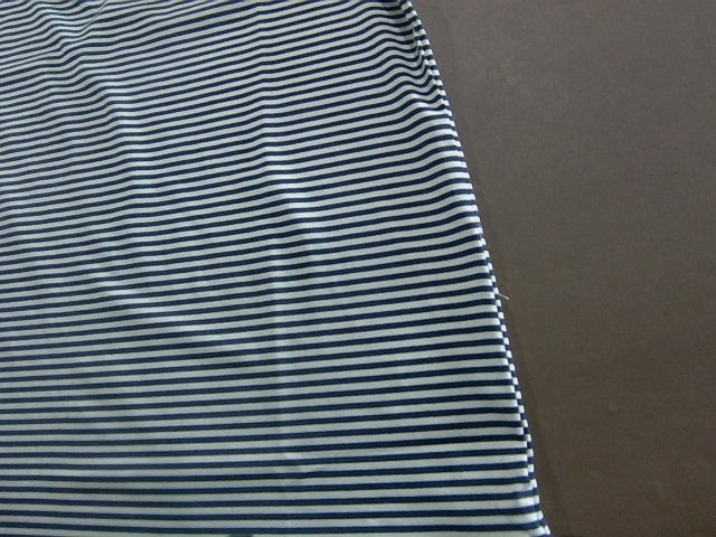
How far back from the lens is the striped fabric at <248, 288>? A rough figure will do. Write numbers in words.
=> Eleven inches
